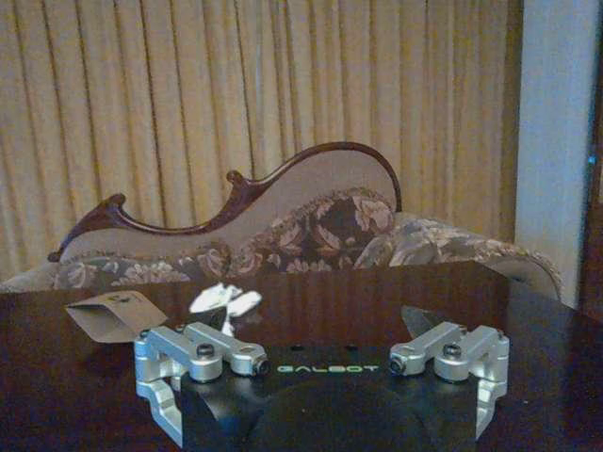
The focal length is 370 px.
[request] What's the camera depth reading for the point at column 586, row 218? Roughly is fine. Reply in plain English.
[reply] Depth: 1.6 m.
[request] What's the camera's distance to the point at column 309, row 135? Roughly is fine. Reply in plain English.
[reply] Around 2.3 m.
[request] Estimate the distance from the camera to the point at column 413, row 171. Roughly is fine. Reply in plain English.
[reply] Maybe 2.4 m.
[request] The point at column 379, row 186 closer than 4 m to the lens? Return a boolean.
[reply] True
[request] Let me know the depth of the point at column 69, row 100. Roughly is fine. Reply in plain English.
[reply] Roughly 2.1 m from the viewpoint.
